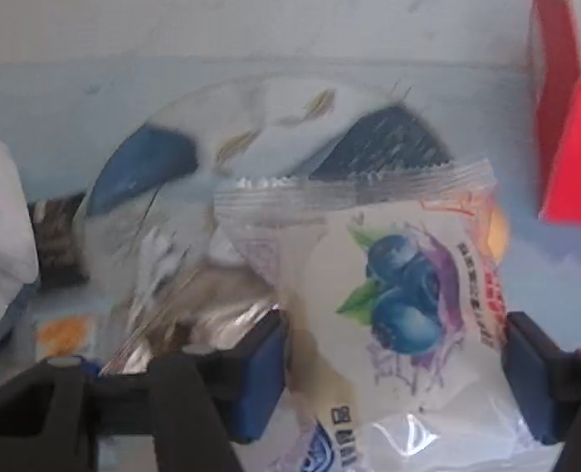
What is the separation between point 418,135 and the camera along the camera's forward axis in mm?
410

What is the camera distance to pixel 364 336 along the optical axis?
0.124 metres

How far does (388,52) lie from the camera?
0.480 metres

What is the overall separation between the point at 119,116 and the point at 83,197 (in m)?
0.100

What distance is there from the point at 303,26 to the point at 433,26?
0.114 metres

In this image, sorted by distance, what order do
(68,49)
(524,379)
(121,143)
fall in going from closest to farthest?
(524,379), (121,143), (68,49)

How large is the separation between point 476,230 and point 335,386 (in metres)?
0.053

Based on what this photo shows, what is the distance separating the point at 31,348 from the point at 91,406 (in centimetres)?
27.2

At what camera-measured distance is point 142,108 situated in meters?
0.465

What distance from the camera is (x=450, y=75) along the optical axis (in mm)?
453

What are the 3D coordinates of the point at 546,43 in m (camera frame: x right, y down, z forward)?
(0.169, -0.128, 0.373)

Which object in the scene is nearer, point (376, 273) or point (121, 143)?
point (376, 273)

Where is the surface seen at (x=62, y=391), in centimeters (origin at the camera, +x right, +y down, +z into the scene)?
(-3.4, 2.3, 8.5)

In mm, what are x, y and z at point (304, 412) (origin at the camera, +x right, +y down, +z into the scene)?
(2, 36, 123)

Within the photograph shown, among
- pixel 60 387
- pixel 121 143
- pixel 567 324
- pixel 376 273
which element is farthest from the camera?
pixel 121 143

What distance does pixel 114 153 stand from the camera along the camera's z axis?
43.3 cm

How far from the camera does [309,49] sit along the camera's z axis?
0.492 m

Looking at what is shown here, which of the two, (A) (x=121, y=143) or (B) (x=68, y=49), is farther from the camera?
(B) (x=68, y=49)

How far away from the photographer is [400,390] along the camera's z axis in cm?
11.8

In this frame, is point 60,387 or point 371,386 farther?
point 371,386

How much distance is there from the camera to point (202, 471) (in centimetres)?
6.7

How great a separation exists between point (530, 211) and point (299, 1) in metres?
0.311
